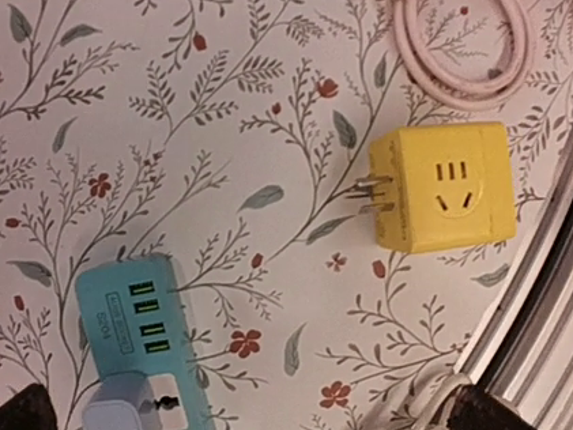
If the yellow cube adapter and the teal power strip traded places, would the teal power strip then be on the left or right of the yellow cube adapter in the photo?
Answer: right
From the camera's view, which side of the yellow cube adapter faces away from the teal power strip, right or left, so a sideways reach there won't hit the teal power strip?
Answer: right
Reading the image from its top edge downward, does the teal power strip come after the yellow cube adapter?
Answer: yes
